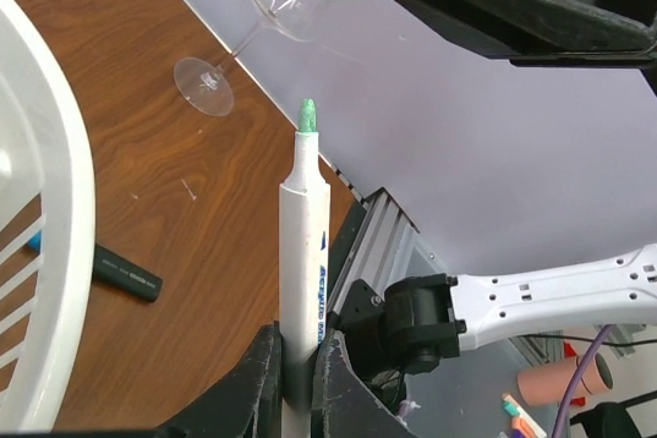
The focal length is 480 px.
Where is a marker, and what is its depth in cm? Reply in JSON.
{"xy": [305, 192], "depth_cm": 11.3}
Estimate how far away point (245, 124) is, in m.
0.59
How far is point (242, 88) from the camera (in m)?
0.61
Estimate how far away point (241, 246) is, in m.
0.51
